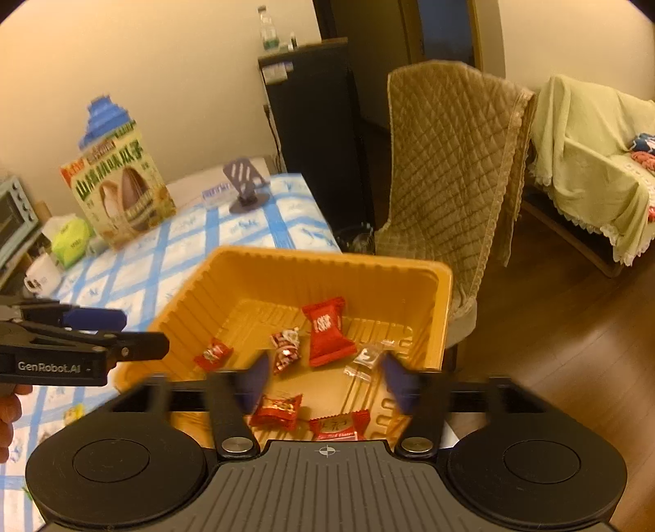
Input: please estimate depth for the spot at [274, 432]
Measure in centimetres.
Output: Roughly 24.1cm.
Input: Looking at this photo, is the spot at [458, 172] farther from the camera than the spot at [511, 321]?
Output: No.
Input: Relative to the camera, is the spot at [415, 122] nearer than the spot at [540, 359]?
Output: Yes.
